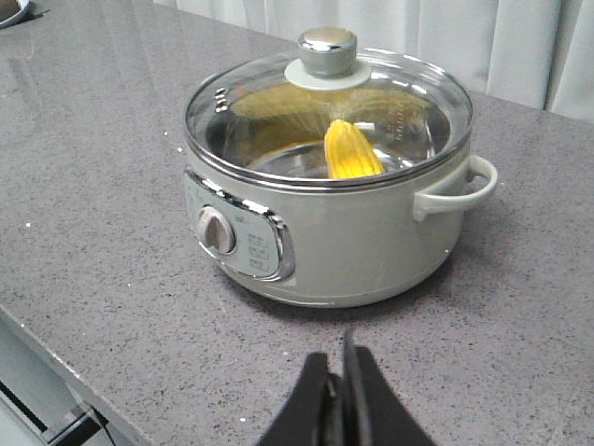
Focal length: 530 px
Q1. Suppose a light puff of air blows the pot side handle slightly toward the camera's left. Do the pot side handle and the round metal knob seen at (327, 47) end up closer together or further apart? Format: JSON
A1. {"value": "closer together"}

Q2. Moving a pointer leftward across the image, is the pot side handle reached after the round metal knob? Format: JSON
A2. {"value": "no"}

